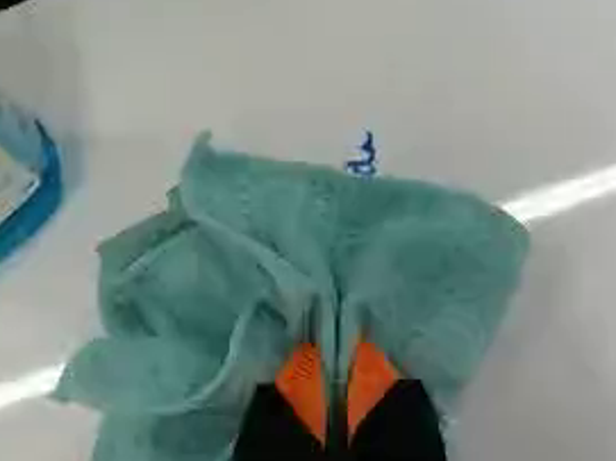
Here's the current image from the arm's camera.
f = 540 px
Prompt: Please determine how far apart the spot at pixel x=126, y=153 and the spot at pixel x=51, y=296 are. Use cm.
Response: They're about 8.0 centimetres apart.

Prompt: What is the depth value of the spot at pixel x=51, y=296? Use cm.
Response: About 25.7 centimetres from the camera.

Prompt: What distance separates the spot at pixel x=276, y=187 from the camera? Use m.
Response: About 0.184 metres from the camera.

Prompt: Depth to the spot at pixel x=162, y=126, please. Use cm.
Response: 28.7 centimetres from the camera.

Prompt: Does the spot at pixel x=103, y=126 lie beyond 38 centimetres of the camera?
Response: nope

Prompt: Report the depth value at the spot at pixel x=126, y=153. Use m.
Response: About 0.285 metres from the camera.

